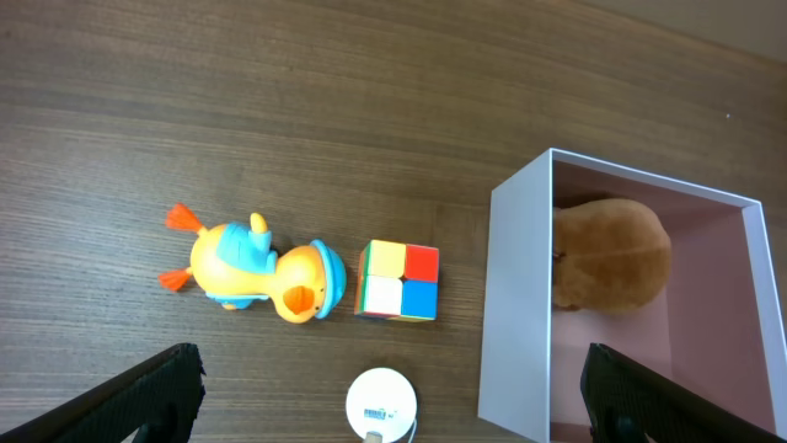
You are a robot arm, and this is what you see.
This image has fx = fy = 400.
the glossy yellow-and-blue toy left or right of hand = left
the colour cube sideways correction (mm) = 3 to the right
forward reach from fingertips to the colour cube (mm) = 161
